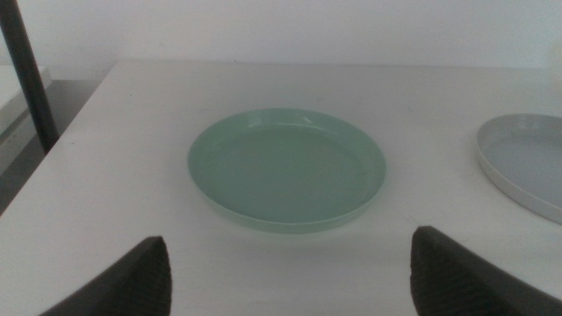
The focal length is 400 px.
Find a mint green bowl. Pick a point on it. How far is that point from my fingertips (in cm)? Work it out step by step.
Where the fingertips would meet: at (297, 255), depth ≈ 11.9 cm
Mint green bowl: at (287, 168), depth ≈ 38.0 cm
Ahead = object depth − fingertip depth = 38.0 − 11.9 = 26.1 cm
Right of the fingertips ≈ -0.2 cm
Down from the fingertips ≈ -2.0 cm
Straight-line distance = √(ahead² + right² + down²) = √(26.1² + (-0.2)² + (-2.0)²) = 26.2 cm
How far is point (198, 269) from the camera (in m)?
0.280
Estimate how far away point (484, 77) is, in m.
0.593
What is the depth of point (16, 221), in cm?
31.3
